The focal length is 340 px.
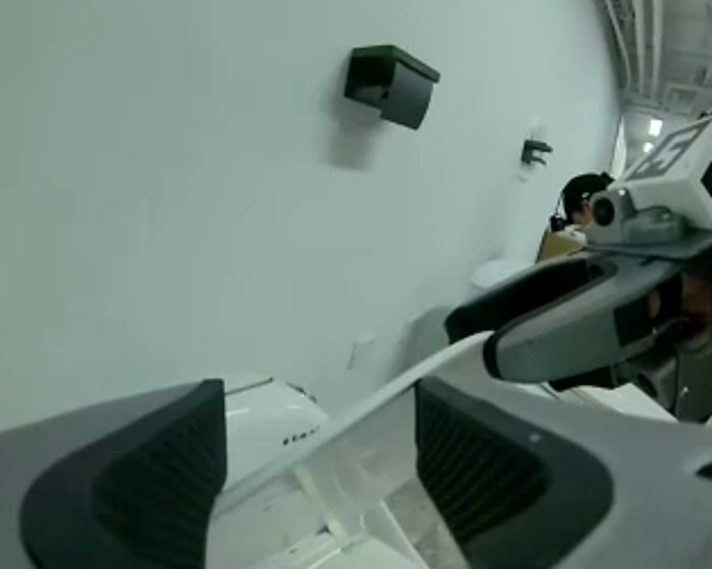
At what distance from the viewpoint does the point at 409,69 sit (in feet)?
1.817

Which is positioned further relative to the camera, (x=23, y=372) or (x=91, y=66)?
(x=23, y=372)

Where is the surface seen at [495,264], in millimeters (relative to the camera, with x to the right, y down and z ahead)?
(443, -56, 1059)

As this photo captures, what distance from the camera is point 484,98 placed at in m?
0.981

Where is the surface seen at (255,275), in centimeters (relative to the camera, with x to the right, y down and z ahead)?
(-19.2, -1.4, 63.7)

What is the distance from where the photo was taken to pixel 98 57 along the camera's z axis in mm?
302

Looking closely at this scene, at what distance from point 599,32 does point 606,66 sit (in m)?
0.529

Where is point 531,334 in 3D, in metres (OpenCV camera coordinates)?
(0.073, 0.022, 0.137)

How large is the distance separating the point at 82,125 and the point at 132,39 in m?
0.134

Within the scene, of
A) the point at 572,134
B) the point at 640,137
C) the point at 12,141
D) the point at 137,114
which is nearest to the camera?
the point at 12,141

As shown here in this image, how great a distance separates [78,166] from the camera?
349mm

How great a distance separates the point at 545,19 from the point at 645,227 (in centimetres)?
165.2

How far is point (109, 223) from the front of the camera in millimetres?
413

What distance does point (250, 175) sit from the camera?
1.775ft

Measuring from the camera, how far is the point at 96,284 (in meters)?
0.433

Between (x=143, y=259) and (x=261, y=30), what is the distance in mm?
413

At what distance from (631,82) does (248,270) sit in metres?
4.753

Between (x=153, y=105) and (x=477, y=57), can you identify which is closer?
(x=153, y=105)

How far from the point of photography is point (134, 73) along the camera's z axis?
34.4cm

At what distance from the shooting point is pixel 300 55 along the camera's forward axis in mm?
500

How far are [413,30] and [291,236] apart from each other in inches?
22.05

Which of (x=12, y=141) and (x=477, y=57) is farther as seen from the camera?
(x=477, y=57)

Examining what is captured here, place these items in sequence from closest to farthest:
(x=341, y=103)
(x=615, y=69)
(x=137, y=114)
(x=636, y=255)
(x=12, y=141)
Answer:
(x=636, y=255), (x=12, y=141), (x=137, y=114), (x=341, y=103), (x=615, y=69)
